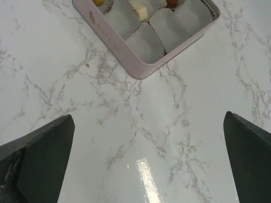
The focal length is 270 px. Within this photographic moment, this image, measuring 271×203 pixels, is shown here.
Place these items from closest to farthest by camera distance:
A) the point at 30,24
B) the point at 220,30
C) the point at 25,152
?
the point at 25,152, the point at 30,24, the point at 220,30

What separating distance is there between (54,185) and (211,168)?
13.13 inches

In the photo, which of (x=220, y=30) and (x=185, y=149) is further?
(x=220, y=30)

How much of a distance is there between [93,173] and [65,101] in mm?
106

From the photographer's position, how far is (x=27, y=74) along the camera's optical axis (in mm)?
379

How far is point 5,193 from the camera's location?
84 millimetres

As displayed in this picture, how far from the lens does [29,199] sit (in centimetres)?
9.9

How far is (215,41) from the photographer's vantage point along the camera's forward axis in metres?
0.481

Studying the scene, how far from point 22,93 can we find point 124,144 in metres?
0.158

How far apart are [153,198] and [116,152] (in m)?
0.084

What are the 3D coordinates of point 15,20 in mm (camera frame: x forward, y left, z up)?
(395, 178, 121)

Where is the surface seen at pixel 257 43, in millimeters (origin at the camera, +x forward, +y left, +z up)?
(509, -244, 117)

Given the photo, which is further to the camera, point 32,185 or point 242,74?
point 242,74

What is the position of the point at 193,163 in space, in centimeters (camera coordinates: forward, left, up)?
(40.7, -9.0, -9.5)

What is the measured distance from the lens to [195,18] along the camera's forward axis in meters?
0.470

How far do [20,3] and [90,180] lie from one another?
283 millimetres

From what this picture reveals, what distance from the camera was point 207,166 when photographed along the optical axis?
0.411 meters

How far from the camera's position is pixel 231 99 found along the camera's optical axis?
0.456 meters

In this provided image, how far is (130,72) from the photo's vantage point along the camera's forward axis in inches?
16.20

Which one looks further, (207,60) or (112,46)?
(207,60)

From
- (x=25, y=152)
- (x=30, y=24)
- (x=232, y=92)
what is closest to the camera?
(x=25, y=152)

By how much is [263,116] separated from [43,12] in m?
0.409

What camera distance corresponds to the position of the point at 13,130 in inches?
13.99
